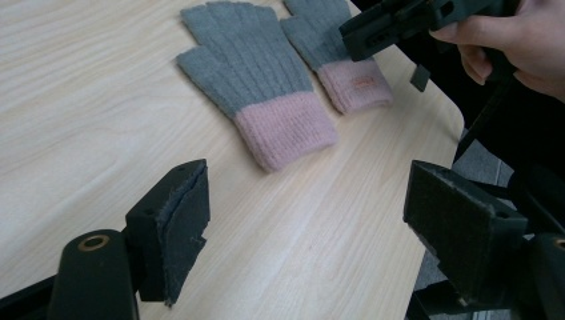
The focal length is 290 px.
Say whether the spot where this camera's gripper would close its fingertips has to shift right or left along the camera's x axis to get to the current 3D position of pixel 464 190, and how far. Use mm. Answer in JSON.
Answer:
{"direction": "right", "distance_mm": 38}

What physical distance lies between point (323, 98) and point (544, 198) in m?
0.246

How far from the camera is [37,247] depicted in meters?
0.146

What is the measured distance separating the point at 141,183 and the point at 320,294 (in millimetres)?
140

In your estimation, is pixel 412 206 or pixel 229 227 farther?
pixel 229 227

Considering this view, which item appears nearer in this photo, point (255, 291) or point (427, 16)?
point (255, 291)

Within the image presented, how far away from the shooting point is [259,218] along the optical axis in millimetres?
203

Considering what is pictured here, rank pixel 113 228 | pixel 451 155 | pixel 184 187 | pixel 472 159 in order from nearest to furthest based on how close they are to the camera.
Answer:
1. pixel 184 187
2. pixel 113 228
3. pixel 451 155
4. pixel 472 159

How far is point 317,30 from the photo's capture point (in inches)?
11.67

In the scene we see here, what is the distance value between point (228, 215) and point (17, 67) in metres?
0.157

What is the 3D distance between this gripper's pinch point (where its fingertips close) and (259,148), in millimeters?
97

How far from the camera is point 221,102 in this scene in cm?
21.4

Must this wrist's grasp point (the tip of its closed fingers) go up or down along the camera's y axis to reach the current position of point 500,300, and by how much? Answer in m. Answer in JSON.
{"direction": "down", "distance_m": 0.027}

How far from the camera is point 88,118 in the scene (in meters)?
0.180

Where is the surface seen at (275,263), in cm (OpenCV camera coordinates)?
(-0.5, 7.0, 19.5)

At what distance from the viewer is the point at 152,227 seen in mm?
67

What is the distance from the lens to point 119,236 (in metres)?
0.067

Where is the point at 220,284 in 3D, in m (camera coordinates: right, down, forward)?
(-0.038, 0.076, 0.176)

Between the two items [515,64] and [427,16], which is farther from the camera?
[515,64]

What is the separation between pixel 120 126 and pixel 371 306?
216 mm

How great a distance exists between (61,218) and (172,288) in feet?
0.400

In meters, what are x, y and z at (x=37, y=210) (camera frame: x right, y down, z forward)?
(-0.129, 0.026, 0.152)

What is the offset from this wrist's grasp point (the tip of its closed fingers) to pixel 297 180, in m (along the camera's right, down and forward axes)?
(0.002, 0.009, 0.115)

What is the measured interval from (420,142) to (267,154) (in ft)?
0.646

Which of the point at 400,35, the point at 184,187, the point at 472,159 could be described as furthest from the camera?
the point at 472,159

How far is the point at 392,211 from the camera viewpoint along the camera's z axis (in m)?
0.258

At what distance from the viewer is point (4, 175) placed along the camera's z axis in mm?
151
